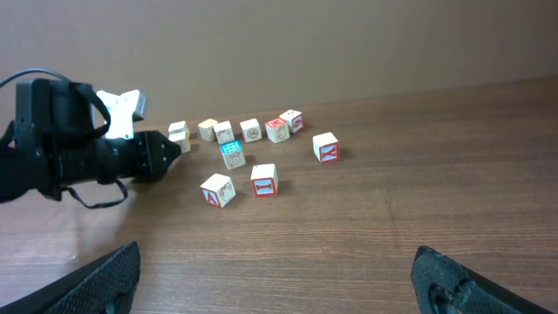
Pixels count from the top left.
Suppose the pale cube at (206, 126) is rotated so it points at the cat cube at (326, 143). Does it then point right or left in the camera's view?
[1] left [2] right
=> [2] right
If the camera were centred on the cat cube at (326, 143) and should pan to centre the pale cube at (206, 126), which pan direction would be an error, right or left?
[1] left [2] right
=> [2] right
